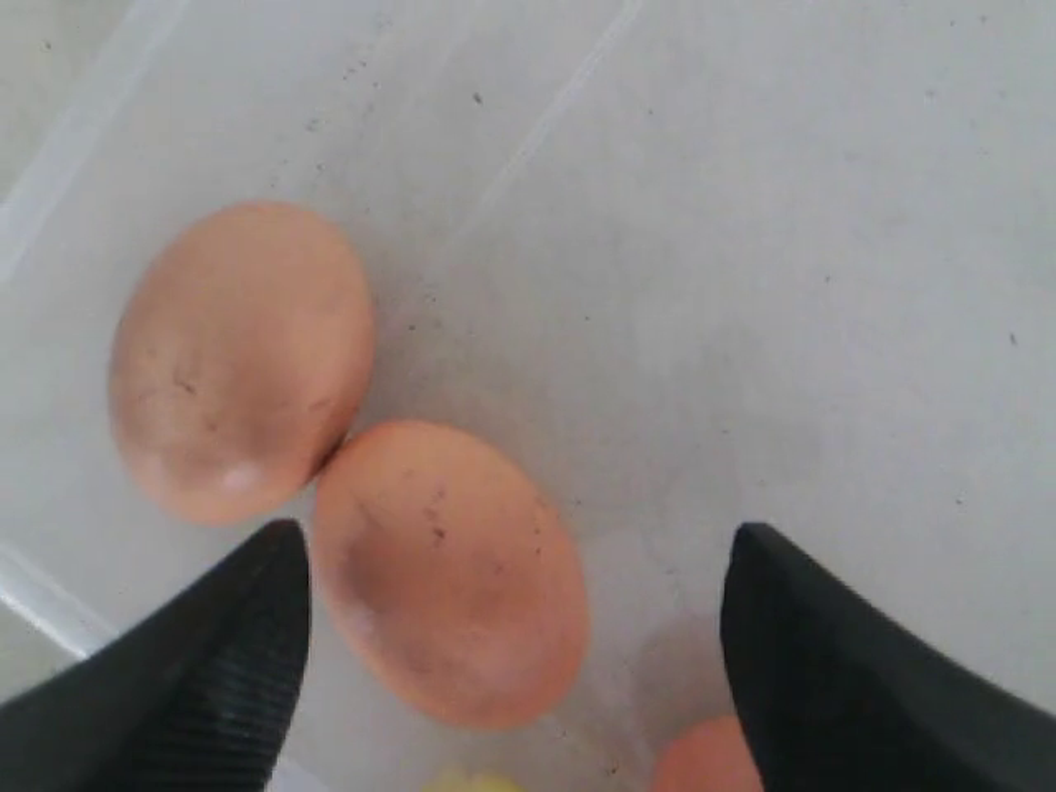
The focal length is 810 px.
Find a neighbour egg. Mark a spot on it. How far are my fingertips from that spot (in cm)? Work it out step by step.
Where the fingertips would meet: at (521, 579), depth ≈ 12.0 cm
Neighbour egg: at (240, 355), depth ≈ 13.0 cm
Ahead = object depth − fingertip depth = 13.0 − 12.0 = 1.0 cm
Right of the fingertips ≈ -4.5 cm
Down from the fingertips ≈ -3.3 cm
Total distance = √(ahead² + right² + down²) = √(1.0² + (-4.5)² + (-3.3)²) = 5.7 cm
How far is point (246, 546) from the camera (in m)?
0.11
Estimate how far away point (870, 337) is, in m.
0.17
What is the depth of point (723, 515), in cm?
17.0
